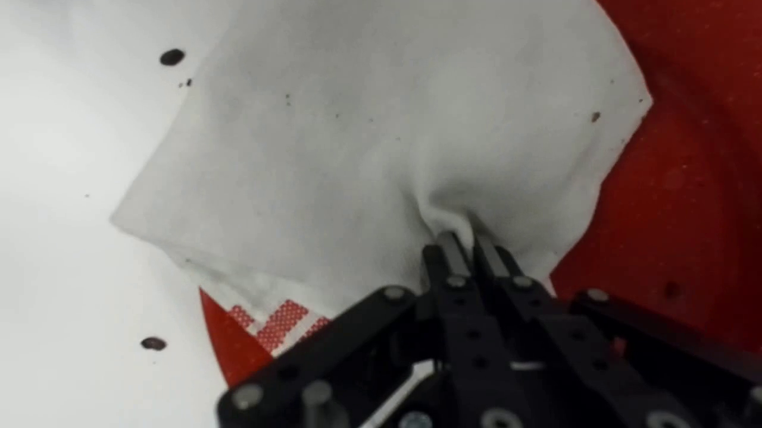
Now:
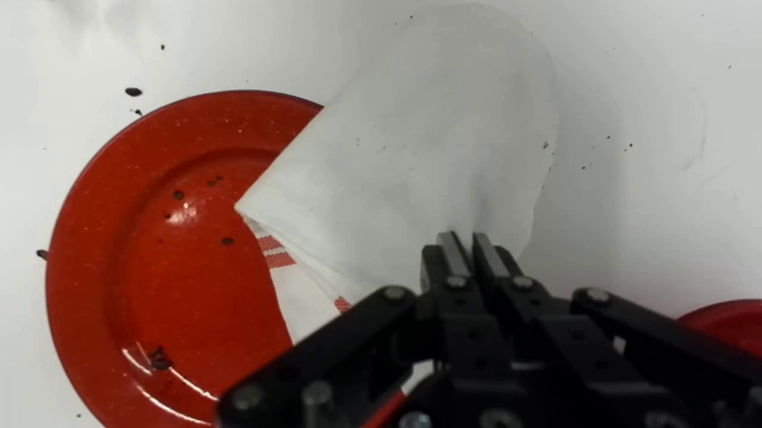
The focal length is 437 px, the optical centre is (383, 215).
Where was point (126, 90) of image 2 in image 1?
[161, 59]
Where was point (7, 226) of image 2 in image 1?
[84, 332]
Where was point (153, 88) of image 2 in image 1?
[193, 43]
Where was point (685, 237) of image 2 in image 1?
out of view
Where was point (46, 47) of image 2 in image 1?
[29, 60]
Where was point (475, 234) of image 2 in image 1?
moved
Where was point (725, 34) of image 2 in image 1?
out of view
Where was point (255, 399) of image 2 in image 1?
on the gripper
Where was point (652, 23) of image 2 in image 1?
out of view
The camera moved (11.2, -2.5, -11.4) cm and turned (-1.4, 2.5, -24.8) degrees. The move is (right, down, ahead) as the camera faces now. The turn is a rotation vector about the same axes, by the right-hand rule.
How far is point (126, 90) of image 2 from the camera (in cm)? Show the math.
Match in image 1: (161, 59)
Lens distortion: small
Without the rotation = (161, 59) rotated by (1.4, -2.5, 24.8) degrees = (226, -42)
Shift in y = -42 − 90 = -132 px
Pixels from centre = -42 − 215 = -257 px
Depth = (focal length × move down − pixels from centre × move ahead) ÷ shift = (437 × (-2.5) − (-257) × (-11.4)) ÷ (-132) = (-1092.5 − 2929.8) ÷ (-132) = -4022.3 ÷ (-132) = 30.5 cm
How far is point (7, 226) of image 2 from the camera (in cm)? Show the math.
Match in image 1: (84, 332)
Lens distortion: small
Without the rotation = (84, 332) rotated by (1.4, -2.5, 24.8) degrees = (36, 181)
Shift in y = 181 − 226 = -45 px
Pixels from centre = 181 − 215 = -34 px
Depth = (focal length × move down − pixels from centre × move ahead) ÷ shift = (437 × (-2.5) − (-34) × (-11.4)) ÷ (-45) = (-1092.5 − 387.6) ÷ (-45) = -1480.1 ÷ (-45) = 32.9 cm
